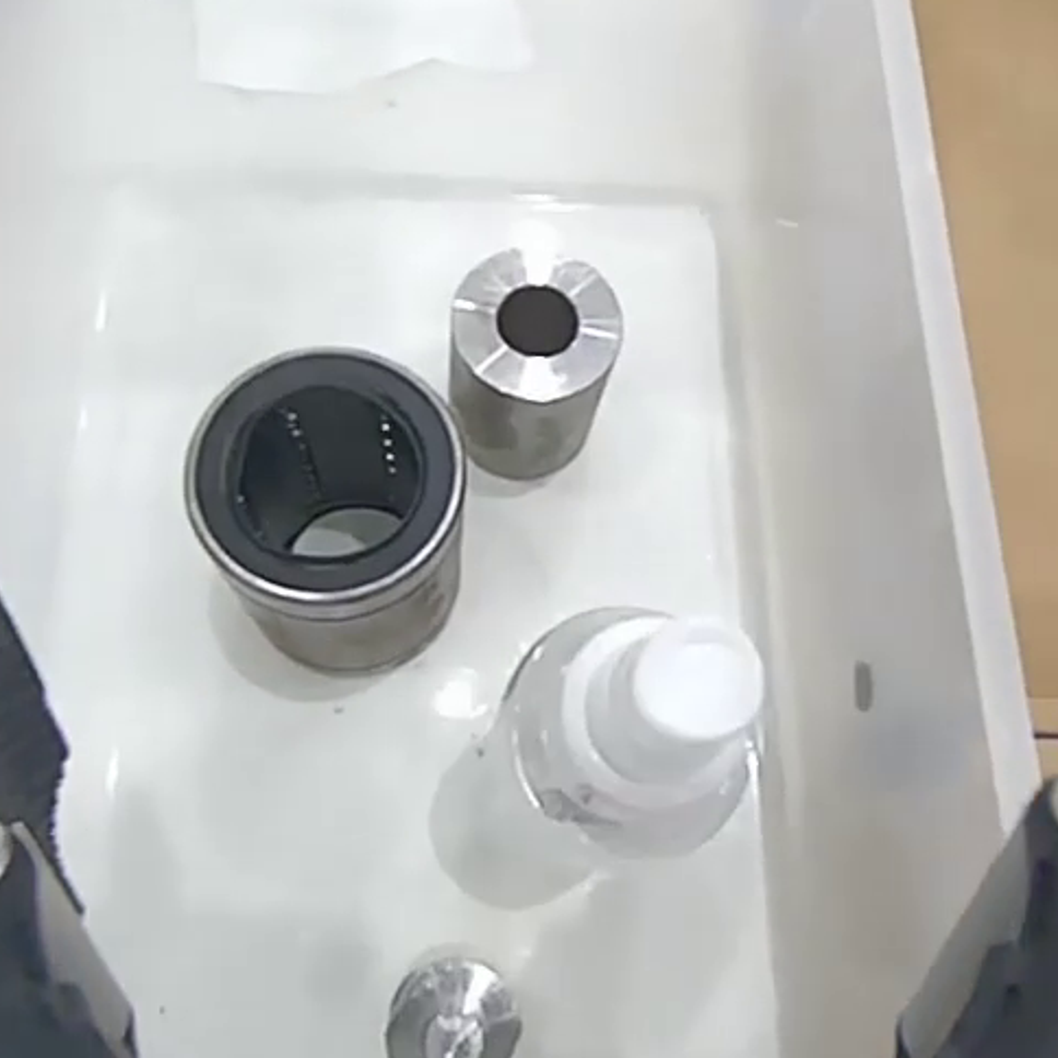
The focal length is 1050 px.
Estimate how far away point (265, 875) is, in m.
0.23
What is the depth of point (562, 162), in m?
0.29
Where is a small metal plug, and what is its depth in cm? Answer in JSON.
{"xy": [457, 1028], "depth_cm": 18.3}
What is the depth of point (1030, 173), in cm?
31.6
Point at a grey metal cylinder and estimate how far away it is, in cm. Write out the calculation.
Pixel: (536, 370)
Endpoints: (450, 350), (609, 383)
Span in pixels = sqrt((609 - 450)^2 + (383 - 350)^2) = 162 px
Real span: about 3.5 cm
Distance from the camera = focal length * real span / span in pixels = 1050 * 3.5 / 162 = 22.7 cm
